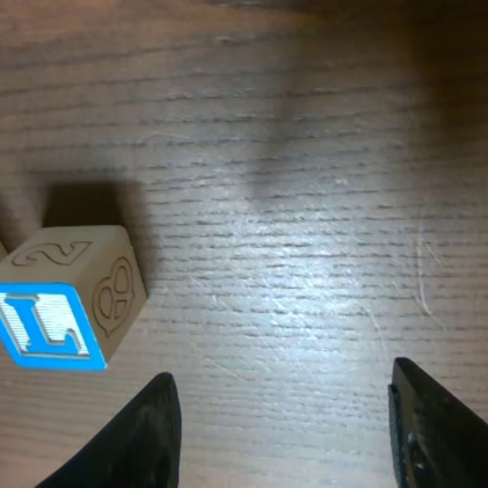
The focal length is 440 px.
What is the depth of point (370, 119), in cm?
10.7
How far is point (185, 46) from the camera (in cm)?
10.5
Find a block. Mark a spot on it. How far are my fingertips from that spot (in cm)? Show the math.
Where the fingertips would meet: at (271, 403), depth ≈ 9.5 cm
Block: at (61, 293), depth ≈ 11.0 cm
Ahead = object depth − fingertip depth = 11.0 − 9.5 = 1.5 cm
Right of the fingertips ≈ -5.2 cm
Down from the fingertips ≈ -2.2 cm
Total distance = √(ahead² + right² + down²) = √(1.5² + (-5.2)² + (-2.2)²) = 5.8 cm
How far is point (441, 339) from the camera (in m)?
0.138
